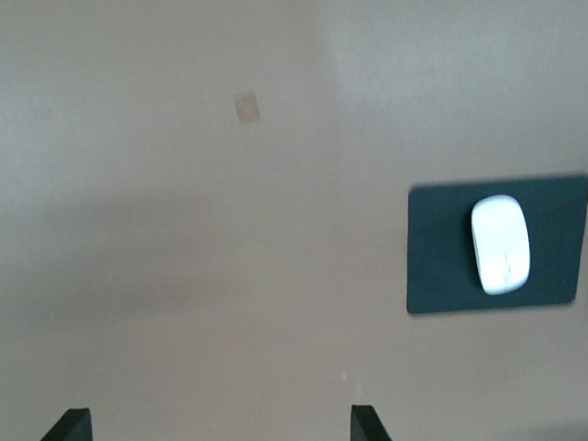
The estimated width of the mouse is 0.062m.
